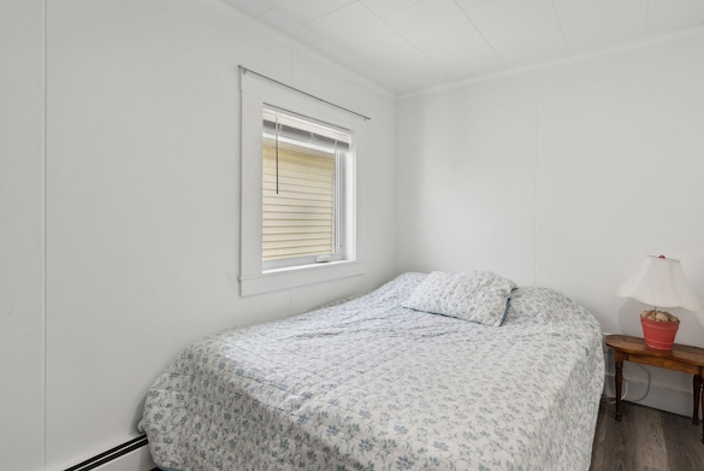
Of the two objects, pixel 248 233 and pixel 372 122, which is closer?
pixel 248 233

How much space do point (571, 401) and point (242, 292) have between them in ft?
5.69

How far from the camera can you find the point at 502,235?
2872mm

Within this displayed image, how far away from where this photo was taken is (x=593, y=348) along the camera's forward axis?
6.72ft

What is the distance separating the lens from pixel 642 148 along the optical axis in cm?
234

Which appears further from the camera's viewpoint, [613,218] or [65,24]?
[613,218]

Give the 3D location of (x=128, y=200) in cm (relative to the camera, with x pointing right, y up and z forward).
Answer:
(-102, 16, 171)

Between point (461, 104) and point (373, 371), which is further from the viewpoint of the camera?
point (461, 104)

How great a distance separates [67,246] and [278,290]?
1.15m

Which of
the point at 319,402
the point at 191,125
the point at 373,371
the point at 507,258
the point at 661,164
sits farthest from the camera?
the point at 507,258

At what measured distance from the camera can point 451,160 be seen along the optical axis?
3.13 meters

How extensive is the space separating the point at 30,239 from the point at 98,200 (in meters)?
0.27

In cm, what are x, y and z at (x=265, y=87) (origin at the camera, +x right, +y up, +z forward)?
(-53, 91, 226)

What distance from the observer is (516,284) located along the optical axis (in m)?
2.77

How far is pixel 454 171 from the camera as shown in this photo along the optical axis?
3116mm

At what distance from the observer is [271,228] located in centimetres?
248

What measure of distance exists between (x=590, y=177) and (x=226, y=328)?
2.57m

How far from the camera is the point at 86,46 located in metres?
1.57

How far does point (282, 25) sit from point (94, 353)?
201 cm

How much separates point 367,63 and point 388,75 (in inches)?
11.2

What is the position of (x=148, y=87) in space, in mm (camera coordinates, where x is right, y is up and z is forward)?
(-970, 708, 1770)

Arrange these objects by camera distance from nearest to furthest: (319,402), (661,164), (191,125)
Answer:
(319,402) → (191,125) → (661,164)

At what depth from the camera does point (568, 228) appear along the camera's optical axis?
2.60m
